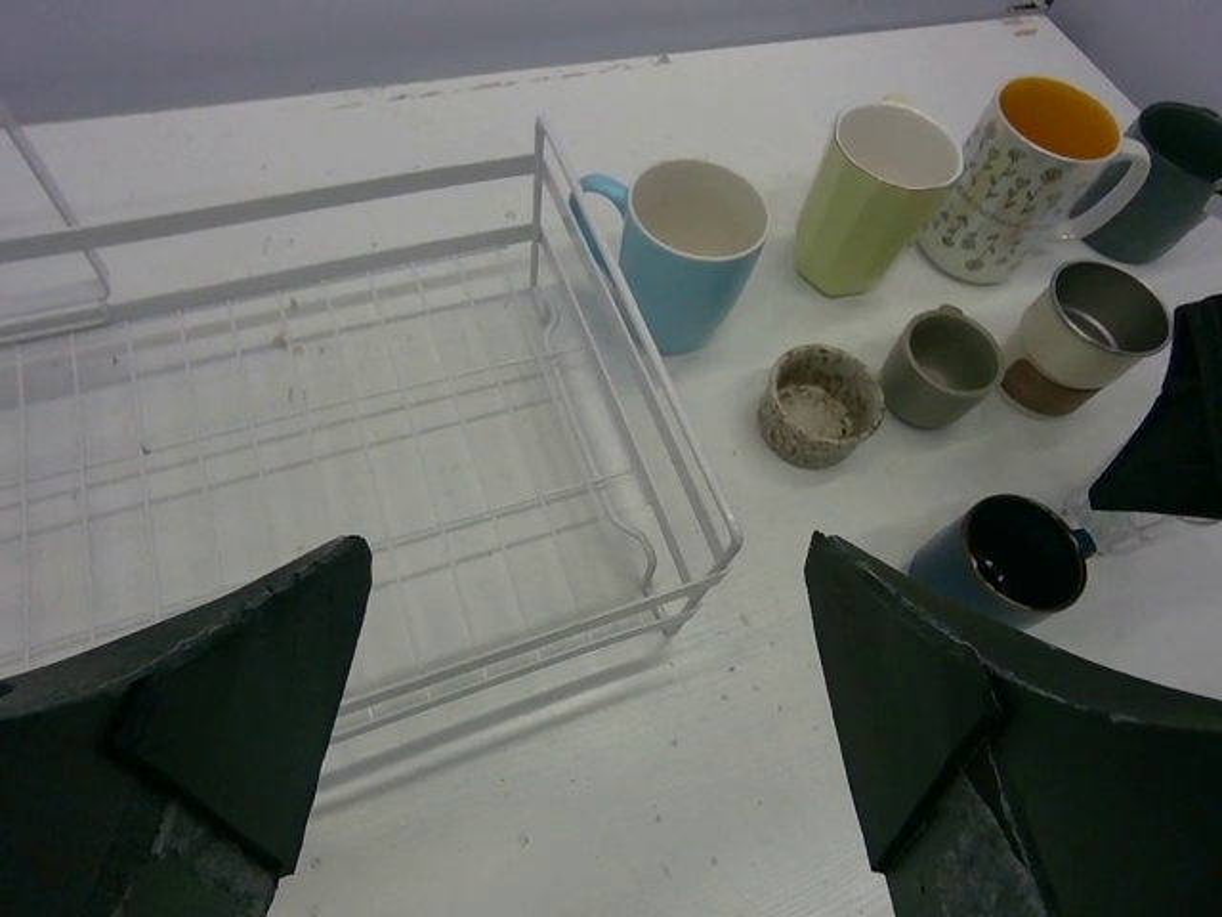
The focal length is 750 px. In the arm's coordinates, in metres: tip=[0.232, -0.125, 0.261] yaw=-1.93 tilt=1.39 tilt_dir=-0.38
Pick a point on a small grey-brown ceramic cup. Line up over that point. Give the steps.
Small grey-brown ceramic cup: at (944, 363)
Where the gripper would land: (541, 783)
Offset right in the image ≈ 0.255 m
Offset up in the image ≈ 0.262 m
Image right, in the arm's axes = (cos(yaw), sin(yaw)) = (cos(-1.93), sin(-1.93)) = (-0.352, -0.936)
Image up, in the arm's axes = (-sin(yaw), cos(yaw)) = (0.936, -0.352)
Move = offset right * image right + offset up * image up = 0.255 * (-0.352, -0.936) + 0.262 * (0.936, -0.352) = (0.155, -0.331) m
New position = tip + move = (0.232, -0.125) + (0.155, -0.331) = (0.387, -0.456) m
Length of the move = sqrt(0.155^2 + (-0.331)^2) = 0.365 m
Already lined up (within 0.02 m)? 0.365 >= 0.02, so no
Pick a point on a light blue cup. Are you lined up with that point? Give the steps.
Light blue cup: at (694, 214)
Where the gripper would land: (541, 783)
Offset right in the image ≈ 0.072 m
Offset up in the image ≈ 0.309 m
Image right, in the arm's axes = (cos(yaw), sin(yaw)) = (cos(-1.93), sin(-1.93)) = (-0.352, -0.936)
Image up, in the arm's axes = (-sin(yaw), cos(yaw)) = (0.936, -0.352)
Move = offset right * image right + offset up * image up = 0.072 * (-0.352, -0.936) + 0.309 * (0.936, -0.352) = (0.264, -0.176) m
New position = tip + move = (0.232, -0.125) + (0.264, -0.176) = (0.496, -0.301) m
Length of the move = sqrt(0.264^2 + (-0.176)^2) = 0.317 m
Lined up (within 0.02 m)? 0.317 >= 0.02, so no
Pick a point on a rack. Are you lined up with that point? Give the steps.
Rack: at (455, 400)
Where the gripper would land: (541, 783)
Offset right in the image ≈ -0.064 m
Offset up in the image ≈ 0.217 m
Image right, in the arm's axes = (cos(yaw), sin(yaw)) = (cos(-1.93), sin(-1.93)) = (-0.352, -0.936)
Image up, in the arm's axes = (-sin(yaw), cos(yaw)) = (0.936, -0.352)
Move = offset right * image right + offset up * image up = -0.064 * (-0.352, -0.936) + 0.217 * (0.936, -0.352) = (0.226, -0.016) m
New position = tip + move = (0.232, -0.125) + (0.226, -0.016) = (0.458, -0.141) m
Length of the move = sqrt(0.226^2 + (-0.016)^2) = 0.227 m
Lined up (within 0.02 m)? 0.227 >= 0.02, so no
